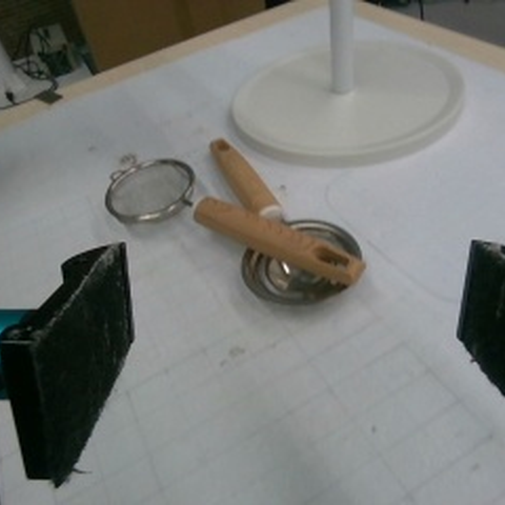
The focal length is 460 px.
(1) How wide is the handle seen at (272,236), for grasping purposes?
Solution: 0.8 inches
